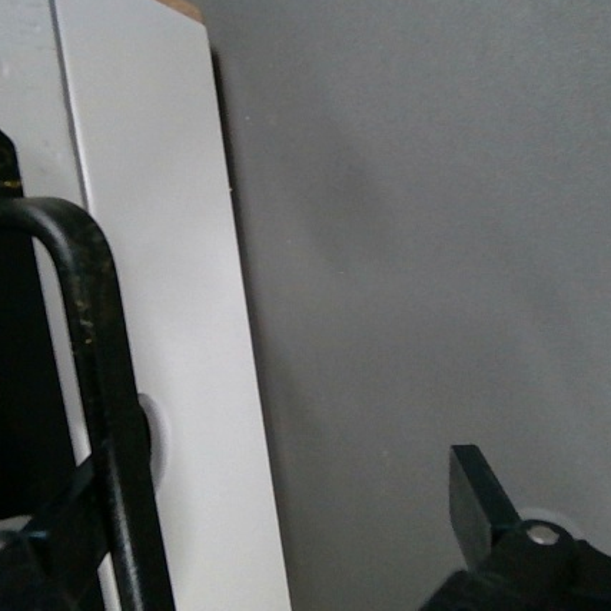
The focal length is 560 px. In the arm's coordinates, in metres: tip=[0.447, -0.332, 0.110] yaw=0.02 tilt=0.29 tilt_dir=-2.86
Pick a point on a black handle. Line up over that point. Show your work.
Black handle: pixel (92, 354)
Where the gripper would land: (371, 359)
Error right in the image: about -0.026 m
Error up in the image: about 0.054 m
Image right, in the arm's axes = (cos(yaw), sin(yaw)) = (cos(0.02), sin(0.02)) = (1.000, 0.020)
Image up, in the arm's axes = (-sin(yaw), cos(yaw)) = (-0.020, 1.000)
Move = error right * image right + error up * image up = -0.026 * (1.000, 0.020) + 0.054 * (-0.020, 1.000) = (-0.027, 0.053) m
New position = tip + move = (0.447, -0.332) + (-0.027, 0.053) = (0.420, -0.279) m
Length of the move = sqrt((-0.027)^2 + 0.053^2) = 0.059 m
Lined up already (within 0.02 m)? 0.059 >= 0.02, so no
